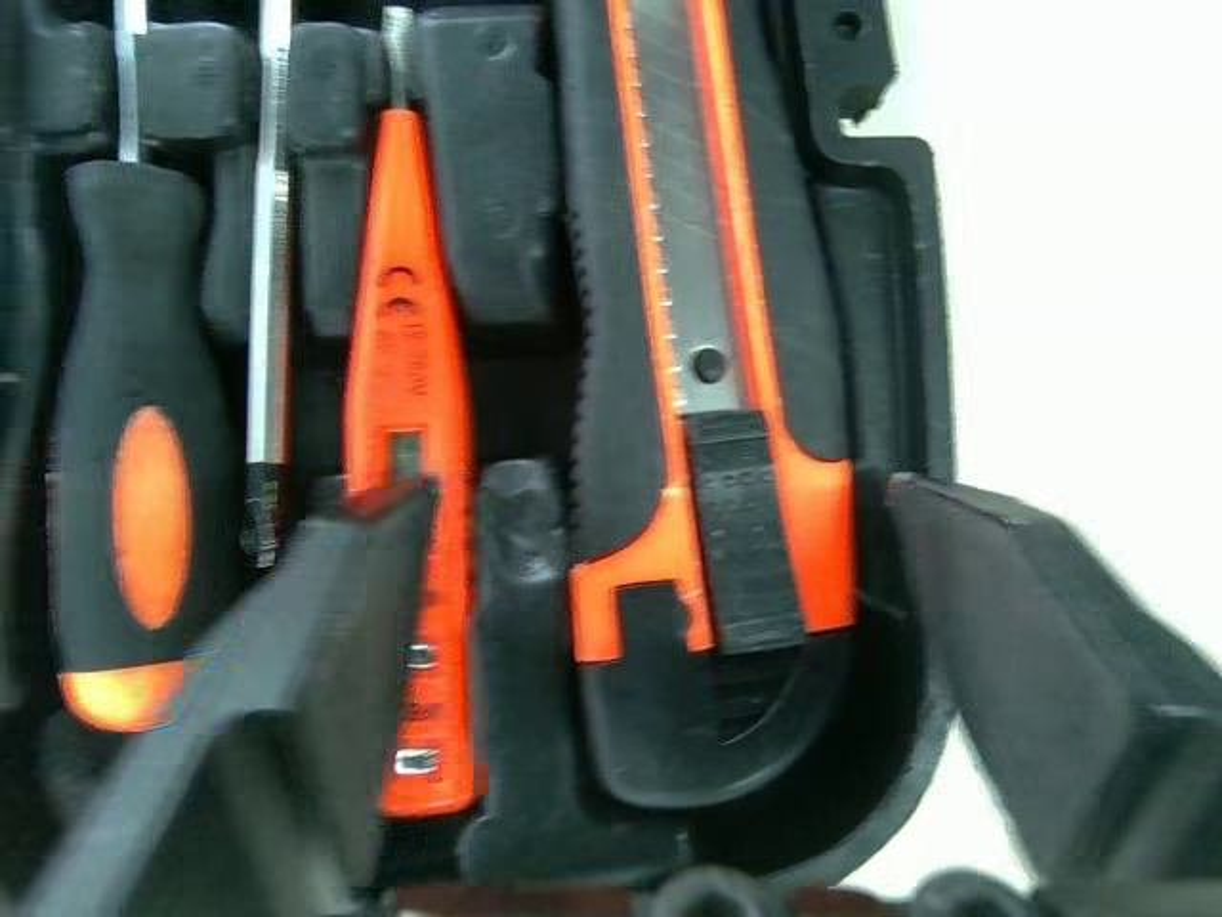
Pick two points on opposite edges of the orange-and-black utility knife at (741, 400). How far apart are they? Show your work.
Actual size: about 3.7 cm
Edge pixels: (581, 405), (845, 398)
Size in pixels = sqrt((845 - 581)^2 + (405 - 398)^2) = 264 px
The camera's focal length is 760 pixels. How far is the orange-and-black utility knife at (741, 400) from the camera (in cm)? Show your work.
Depth = focal length * actual size / size in pixels = 760 * 3.7 / 264 = 10.7 cm
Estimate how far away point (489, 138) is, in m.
0.12
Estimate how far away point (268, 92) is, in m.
0.12
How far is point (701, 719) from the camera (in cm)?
9.9
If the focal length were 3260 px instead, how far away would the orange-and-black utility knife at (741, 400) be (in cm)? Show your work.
Depth = focal length * actual size / size in pixels = 3260 * 3.7 / 264 = 45.7 cm
